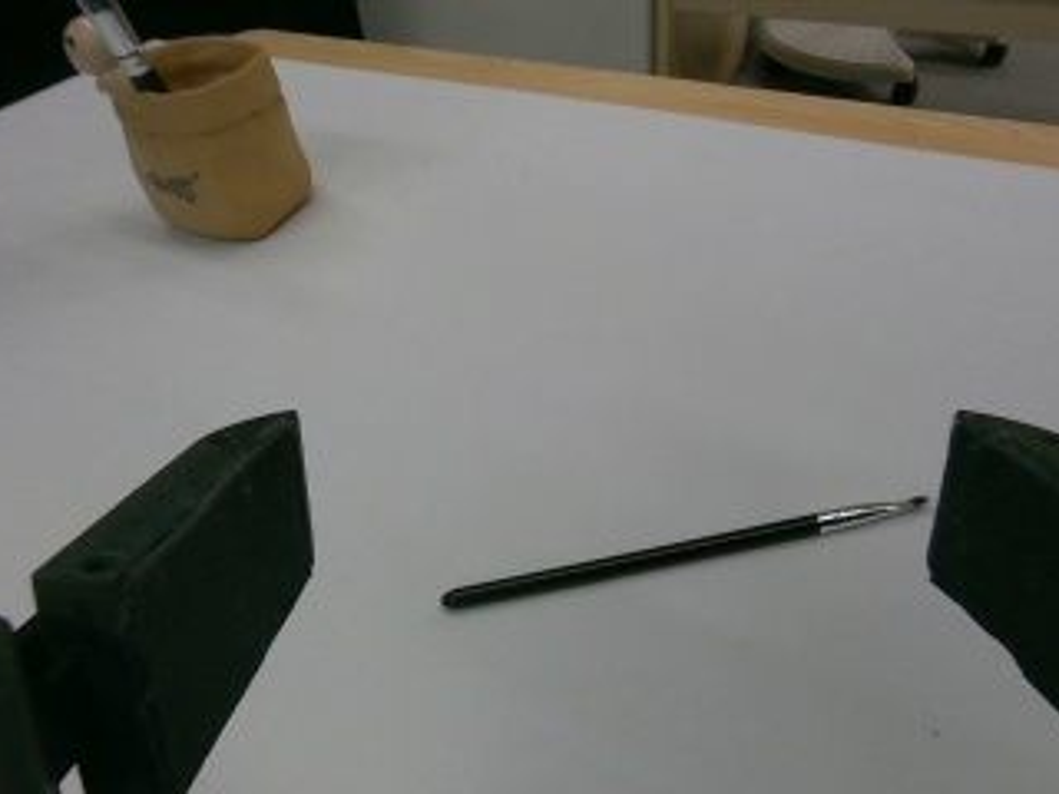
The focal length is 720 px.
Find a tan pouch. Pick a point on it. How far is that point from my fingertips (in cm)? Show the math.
Where the fingertips would meet: at (611, 438), depth ≈ 11.2 cm
Tan pouch: at (223, 170), depth ≈ 33.6 cm
Ahead = object depth - fingertip depth = 33.6 - 11.2 = 22.4 cm
Right of the fingertips ≈ -16.4 cm
Down from the fingertips ≈ -11.3 cm
Distance = √(ahead² + right² + down²) = √(22.4² + (-16.4)² + (-11.3)²) = 30.0 cm
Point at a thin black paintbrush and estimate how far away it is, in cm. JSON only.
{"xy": [802, 527], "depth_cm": 21.7}
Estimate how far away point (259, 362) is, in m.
0.30
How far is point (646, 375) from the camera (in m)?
0.27
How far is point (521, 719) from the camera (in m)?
0.18
